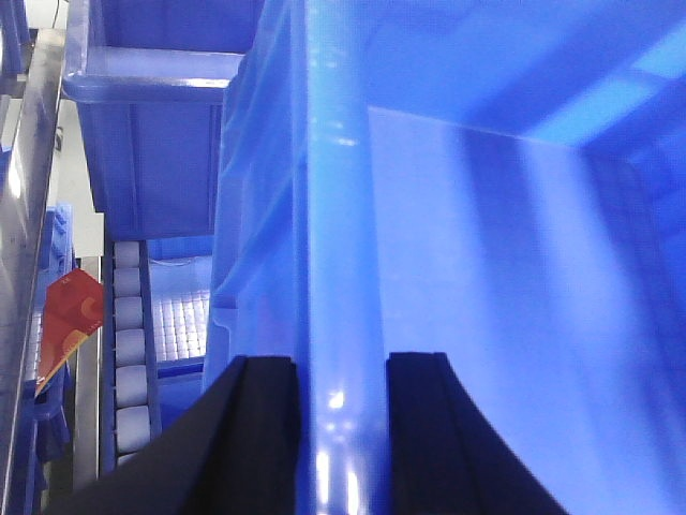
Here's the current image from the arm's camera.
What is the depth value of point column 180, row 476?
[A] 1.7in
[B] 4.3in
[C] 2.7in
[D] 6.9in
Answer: [C]
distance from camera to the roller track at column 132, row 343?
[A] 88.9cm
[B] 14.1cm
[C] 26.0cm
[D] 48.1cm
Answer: [D]
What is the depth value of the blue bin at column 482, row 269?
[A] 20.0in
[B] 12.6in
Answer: [B]
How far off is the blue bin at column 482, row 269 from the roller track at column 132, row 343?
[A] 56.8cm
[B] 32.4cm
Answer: [B]
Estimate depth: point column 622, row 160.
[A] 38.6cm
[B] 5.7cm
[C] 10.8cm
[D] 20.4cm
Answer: [A]
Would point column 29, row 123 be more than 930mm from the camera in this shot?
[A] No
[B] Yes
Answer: [A]
